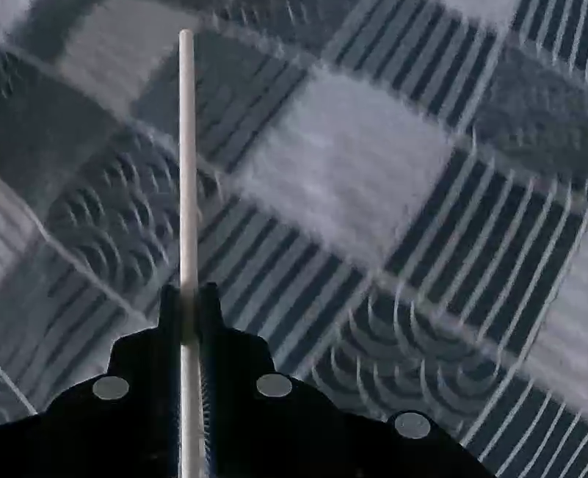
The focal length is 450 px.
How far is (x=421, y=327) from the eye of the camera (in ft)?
0.576

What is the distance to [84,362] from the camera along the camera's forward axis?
0.185 meters

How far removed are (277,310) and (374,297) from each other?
1.56 inches

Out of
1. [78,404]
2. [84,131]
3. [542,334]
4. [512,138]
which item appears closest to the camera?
[78,404]

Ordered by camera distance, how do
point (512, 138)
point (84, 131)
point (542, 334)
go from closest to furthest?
point (542, 334) < point (512, 138) < point (84, 131)

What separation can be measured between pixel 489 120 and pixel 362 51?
0.072m

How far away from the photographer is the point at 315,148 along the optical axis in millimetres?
201

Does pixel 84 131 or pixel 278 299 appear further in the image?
pixel 84 131

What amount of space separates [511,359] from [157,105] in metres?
0.207

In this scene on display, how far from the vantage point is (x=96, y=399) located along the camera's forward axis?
7.3 centimetres

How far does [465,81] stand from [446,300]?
0.341 feet

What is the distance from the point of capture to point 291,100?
20.9 cm

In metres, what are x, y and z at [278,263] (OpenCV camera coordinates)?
(-0.006, 0.010, 0.189)

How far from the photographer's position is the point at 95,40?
23.8 cm

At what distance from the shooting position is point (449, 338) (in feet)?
0.567

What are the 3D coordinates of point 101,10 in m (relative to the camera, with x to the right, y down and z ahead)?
(-0.119, -0.148, 0.245)

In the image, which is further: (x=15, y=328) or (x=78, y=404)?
(x=15, y=328)

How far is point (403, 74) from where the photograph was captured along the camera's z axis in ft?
0.677

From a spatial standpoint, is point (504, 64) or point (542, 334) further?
point (504, 64)

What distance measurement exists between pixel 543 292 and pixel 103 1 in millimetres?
300

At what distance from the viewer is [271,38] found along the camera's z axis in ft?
0.726

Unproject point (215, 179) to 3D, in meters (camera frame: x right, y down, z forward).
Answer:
(-0.036, -0.027, 0.203)

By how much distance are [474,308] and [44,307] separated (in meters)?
0.196
